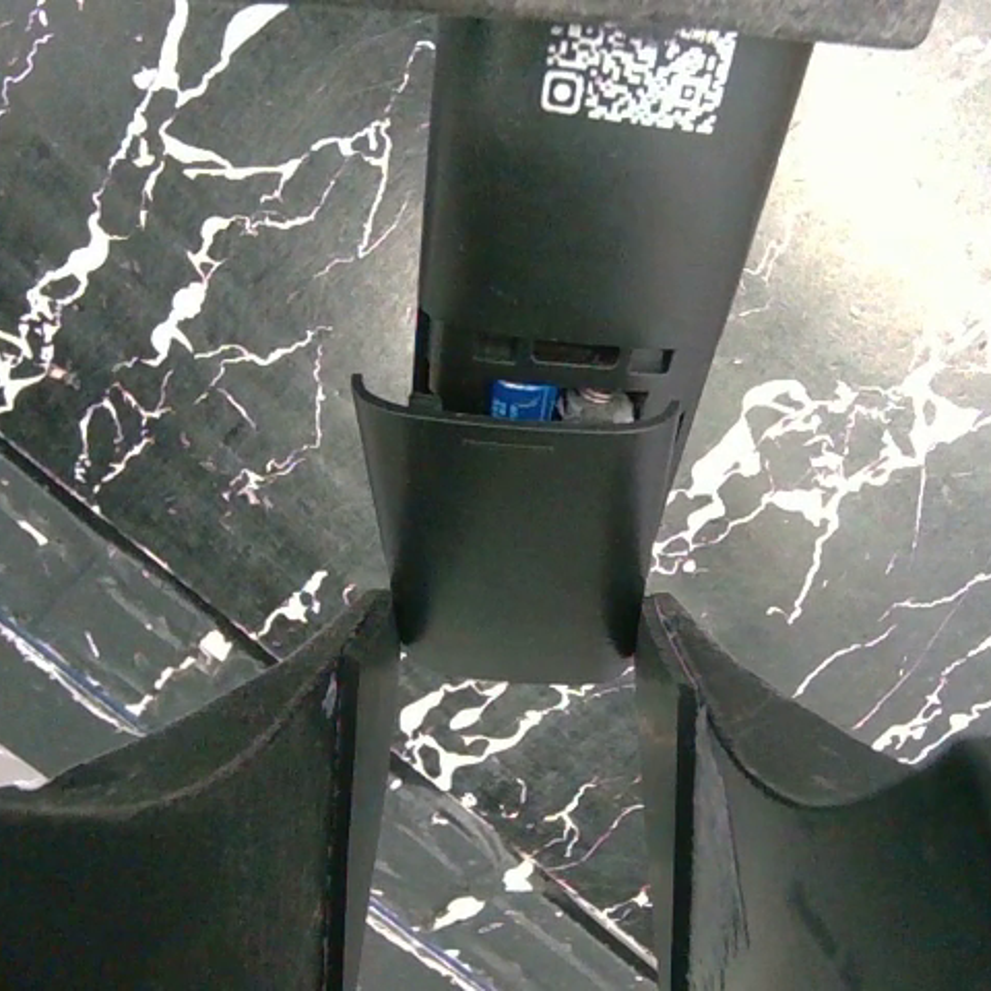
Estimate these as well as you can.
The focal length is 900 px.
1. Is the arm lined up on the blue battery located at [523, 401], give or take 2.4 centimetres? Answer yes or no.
no
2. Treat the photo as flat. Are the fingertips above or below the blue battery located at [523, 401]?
below
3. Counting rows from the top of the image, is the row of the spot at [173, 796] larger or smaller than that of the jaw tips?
larger
